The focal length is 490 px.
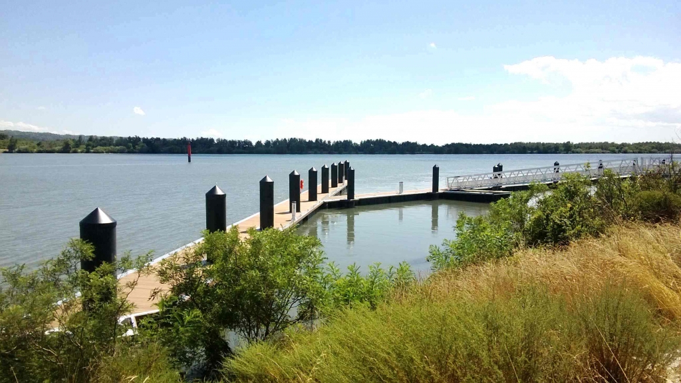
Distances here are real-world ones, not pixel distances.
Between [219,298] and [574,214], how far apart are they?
6728mm

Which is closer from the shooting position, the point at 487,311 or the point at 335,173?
the point at 487,311

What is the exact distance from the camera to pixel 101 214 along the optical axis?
5.86m

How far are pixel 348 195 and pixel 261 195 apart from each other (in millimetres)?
9795

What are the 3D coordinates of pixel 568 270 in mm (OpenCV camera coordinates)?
(2513, 871, 5402)

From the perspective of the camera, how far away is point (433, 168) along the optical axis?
95.8 ft

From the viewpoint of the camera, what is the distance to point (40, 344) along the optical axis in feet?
11.7

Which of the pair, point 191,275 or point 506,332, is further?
point 191,275

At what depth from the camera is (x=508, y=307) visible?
3590 millimetres

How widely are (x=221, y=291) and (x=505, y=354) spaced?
3.34 metres

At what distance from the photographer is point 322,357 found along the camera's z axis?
3.81 m

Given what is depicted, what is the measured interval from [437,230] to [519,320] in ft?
49.5

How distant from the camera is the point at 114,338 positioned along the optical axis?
394 cm

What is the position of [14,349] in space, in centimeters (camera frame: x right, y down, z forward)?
(-229, 111, 346)

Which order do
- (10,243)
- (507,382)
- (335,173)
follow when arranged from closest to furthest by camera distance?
(507,382)
(10,243)
(335,173)

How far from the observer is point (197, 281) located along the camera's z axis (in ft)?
18.0

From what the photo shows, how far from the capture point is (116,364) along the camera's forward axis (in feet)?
12.3

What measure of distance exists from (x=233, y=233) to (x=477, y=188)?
26.1 m

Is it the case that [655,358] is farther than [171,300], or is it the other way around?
[171,300]

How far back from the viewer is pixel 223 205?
35.6 ft

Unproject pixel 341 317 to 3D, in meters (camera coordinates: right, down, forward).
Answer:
(0.01, 1.27, 4.95)

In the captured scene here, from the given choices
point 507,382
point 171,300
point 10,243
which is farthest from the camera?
point 10,243

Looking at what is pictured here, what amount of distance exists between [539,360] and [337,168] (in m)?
30.2
